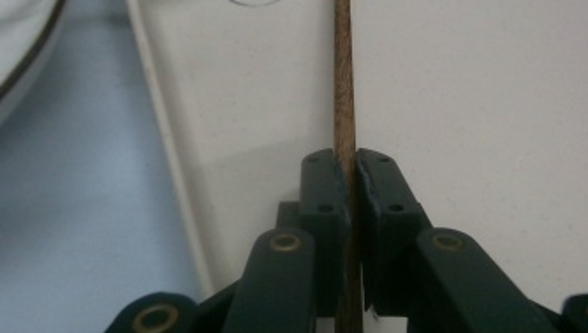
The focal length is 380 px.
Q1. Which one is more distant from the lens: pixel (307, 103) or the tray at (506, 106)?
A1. tray at (506, 106)

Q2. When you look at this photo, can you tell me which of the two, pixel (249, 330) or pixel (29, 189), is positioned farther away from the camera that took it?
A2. pixel (29, 189)

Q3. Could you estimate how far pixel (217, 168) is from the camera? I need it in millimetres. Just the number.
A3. 113

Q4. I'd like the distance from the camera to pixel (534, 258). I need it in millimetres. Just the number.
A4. 129

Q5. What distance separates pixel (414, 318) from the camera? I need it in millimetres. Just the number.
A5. 75

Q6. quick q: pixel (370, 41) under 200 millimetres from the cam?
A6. Yes.

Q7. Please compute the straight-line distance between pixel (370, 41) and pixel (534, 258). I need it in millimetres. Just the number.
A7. 97

